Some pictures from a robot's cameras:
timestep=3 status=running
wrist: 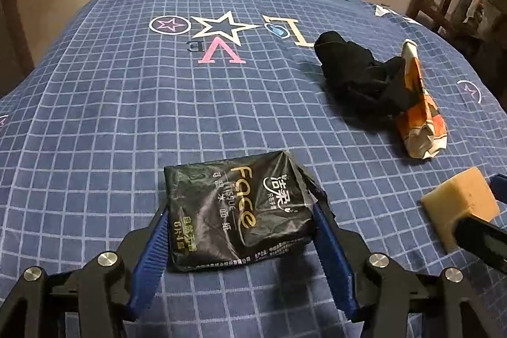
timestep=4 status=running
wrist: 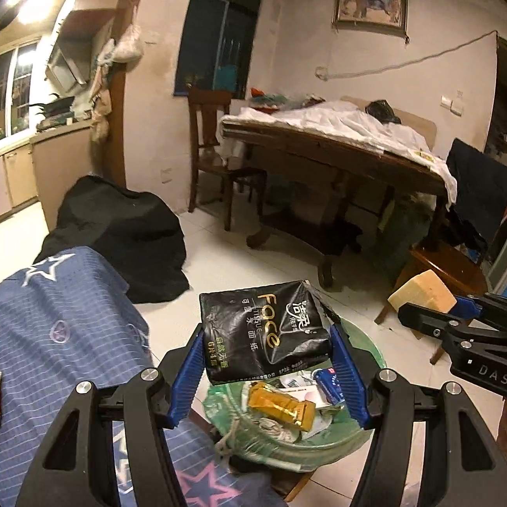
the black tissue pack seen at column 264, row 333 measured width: 59 mm.
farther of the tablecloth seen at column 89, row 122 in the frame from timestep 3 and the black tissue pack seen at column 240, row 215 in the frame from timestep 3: The tablecloth.
